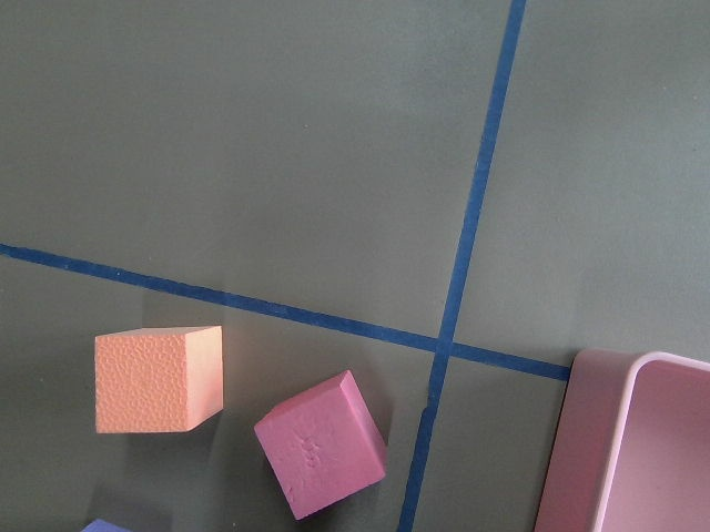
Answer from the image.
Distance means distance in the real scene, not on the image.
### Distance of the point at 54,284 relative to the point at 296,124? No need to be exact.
about 9 inches

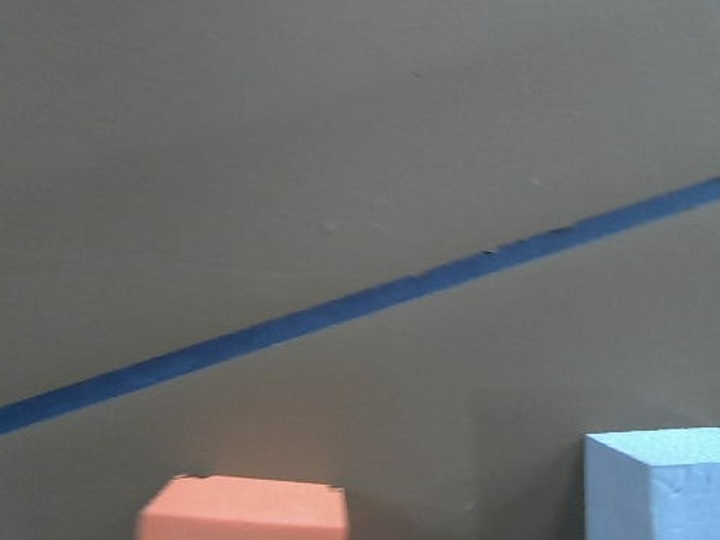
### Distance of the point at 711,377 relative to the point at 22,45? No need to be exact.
about 12 inches

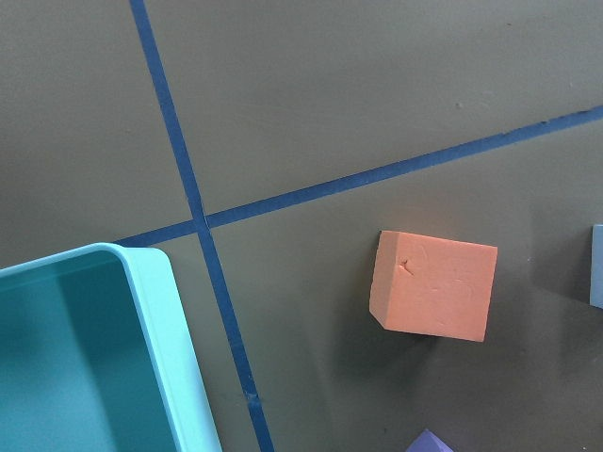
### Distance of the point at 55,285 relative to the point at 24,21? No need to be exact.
about 7 inches

